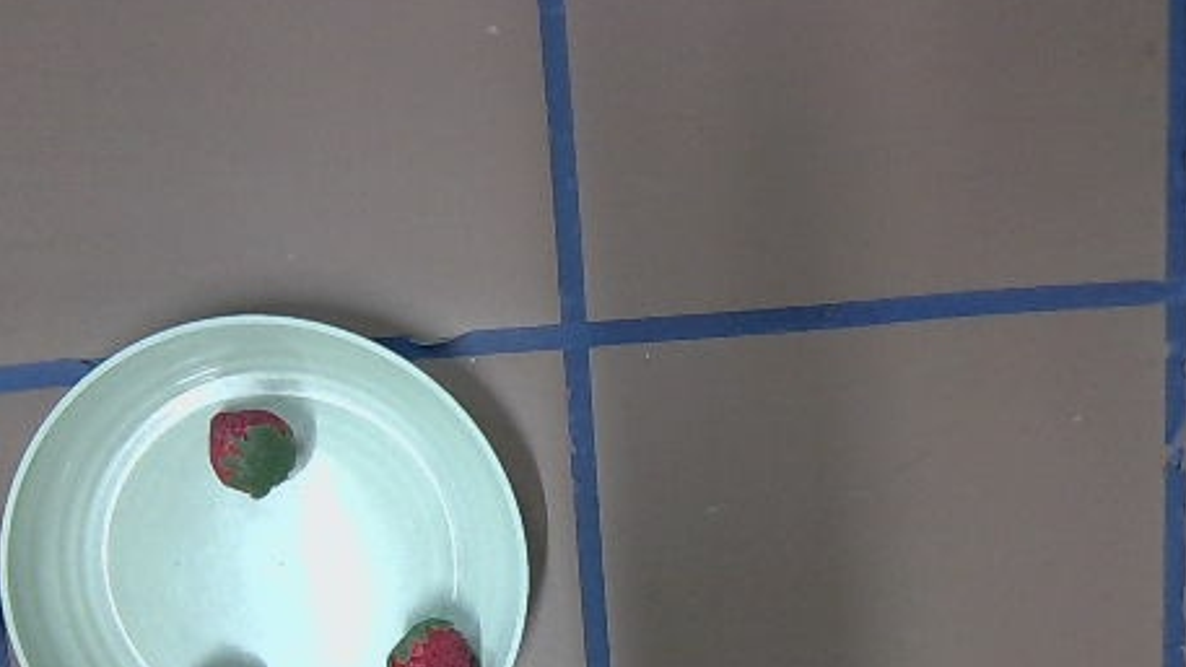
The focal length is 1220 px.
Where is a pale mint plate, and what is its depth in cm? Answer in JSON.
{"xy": [149, 577], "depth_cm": 47.2}
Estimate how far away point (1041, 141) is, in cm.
46.7
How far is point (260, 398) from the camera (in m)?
0.46
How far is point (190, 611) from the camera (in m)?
0.47
